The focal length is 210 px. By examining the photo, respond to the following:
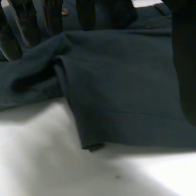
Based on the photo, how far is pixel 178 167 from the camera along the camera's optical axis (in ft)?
0.582

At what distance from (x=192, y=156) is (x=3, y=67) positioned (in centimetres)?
21.9

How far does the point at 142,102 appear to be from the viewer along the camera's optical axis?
8.58 inches

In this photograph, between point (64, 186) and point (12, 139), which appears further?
point (12, 139)

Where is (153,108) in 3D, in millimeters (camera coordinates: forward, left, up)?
(212, -57, -11)

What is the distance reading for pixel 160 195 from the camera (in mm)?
161

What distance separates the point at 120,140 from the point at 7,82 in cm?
14.1

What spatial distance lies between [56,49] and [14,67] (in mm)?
58

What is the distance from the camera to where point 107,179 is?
178 mm

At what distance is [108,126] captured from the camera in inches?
7.85

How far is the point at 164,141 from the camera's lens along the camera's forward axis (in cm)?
19.2

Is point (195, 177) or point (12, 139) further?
point (12, 139)

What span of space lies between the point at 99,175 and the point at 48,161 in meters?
0.056

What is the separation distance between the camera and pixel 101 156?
0.651 ft

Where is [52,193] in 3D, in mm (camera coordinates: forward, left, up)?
(176, 39, -83)

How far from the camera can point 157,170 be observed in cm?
17.8
